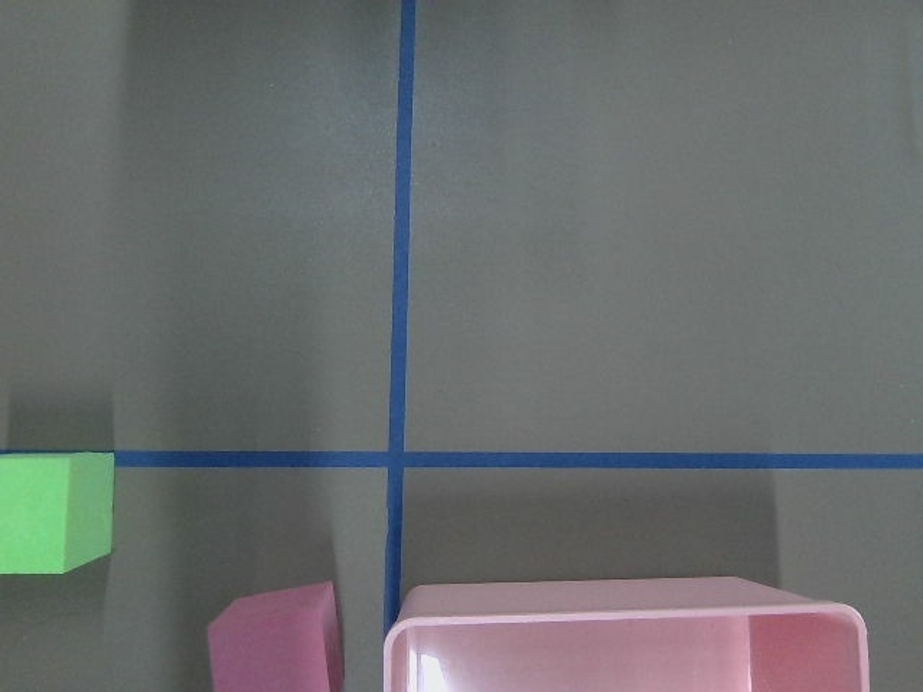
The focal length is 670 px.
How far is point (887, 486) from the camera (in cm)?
45.3
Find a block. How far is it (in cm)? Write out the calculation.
Position in the image: (274, 642)
Edges: (209, 650), (339, 636)
Span in the image = √((339 - 209)² + (650 - 636)²) = 131 px
Actual span ≈ 7.4 cm
Depth = focal length × actual span / span in the image = 670 × 7.4 / 131 = 37.8 cm
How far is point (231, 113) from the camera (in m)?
0.441
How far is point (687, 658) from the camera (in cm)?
42.7
